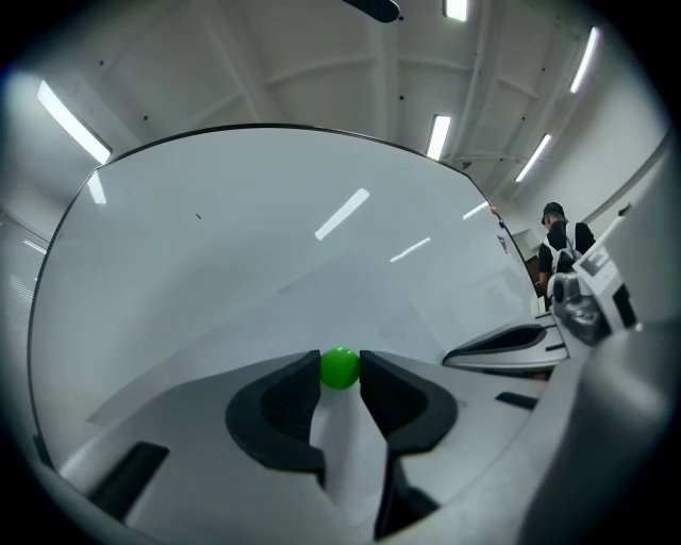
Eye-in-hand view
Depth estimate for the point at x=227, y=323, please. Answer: I'd say 0.105 meters.
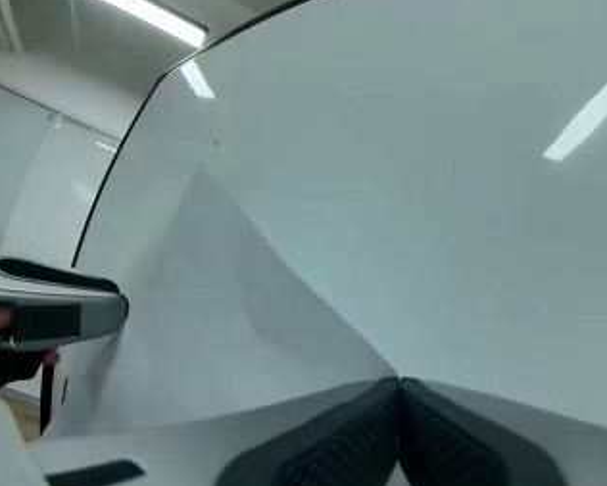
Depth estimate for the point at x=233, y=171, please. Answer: I'd say 0.269 meters.
